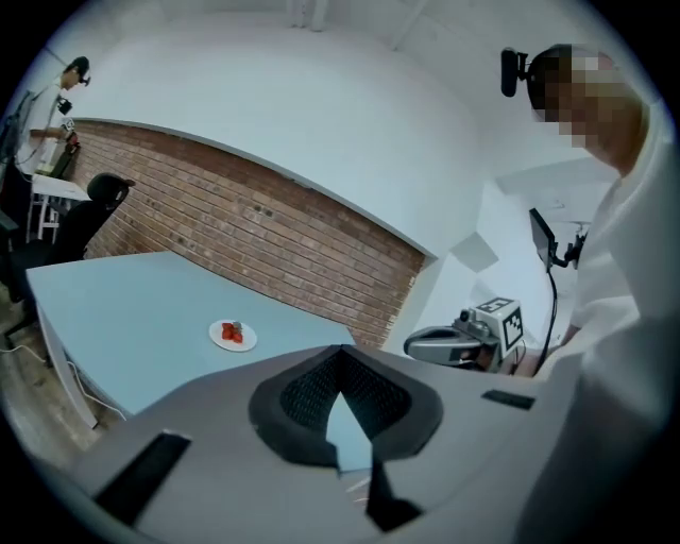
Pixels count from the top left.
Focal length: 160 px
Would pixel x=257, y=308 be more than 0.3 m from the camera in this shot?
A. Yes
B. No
A
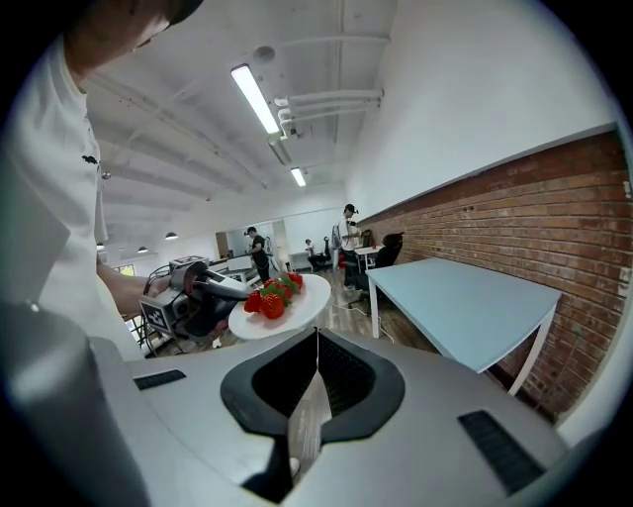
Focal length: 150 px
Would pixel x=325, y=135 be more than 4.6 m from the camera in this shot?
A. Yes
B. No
B
